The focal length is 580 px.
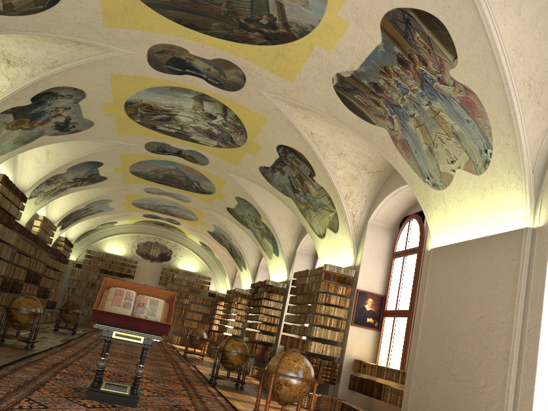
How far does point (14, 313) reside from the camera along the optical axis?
15458 millimetres

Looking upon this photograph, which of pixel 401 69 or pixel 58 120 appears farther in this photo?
pixel 58 120

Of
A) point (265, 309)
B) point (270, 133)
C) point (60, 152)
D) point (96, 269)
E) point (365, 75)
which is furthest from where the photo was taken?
point (96, 269)

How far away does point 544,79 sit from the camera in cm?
859

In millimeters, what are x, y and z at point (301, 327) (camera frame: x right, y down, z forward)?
(807, 3611, 17168)

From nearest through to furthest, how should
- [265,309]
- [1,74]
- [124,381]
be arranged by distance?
[124,381] → [1,74] → [265,309]

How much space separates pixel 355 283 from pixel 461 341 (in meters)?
6.22

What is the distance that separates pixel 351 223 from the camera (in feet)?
54.0

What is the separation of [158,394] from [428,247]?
20.8 ft

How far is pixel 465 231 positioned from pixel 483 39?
149 inches

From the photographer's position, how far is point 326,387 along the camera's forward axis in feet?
52.9

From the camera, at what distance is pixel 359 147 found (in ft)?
49.4

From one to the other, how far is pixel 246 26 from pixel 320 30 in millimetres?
1738

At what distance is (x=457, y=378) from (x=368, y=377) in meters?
6.07

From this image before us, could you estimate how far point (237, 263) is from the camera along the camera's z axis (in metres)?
34.4

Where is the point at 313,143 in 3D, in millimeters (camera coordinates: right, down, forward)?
(1036, -1633, 15402)

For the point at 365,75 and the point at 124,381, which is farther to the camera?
the point at 124,381

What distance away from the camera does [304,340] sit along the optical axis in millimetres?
16276

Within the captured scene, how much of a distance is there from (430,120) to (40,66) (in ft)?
30.7

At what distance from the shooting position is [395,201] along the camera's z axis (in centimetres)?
1567

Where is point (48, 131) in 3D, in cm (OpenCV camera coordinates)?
(-695, -229, 1813)

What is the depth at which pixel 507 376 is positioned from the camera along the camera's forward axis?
853cm
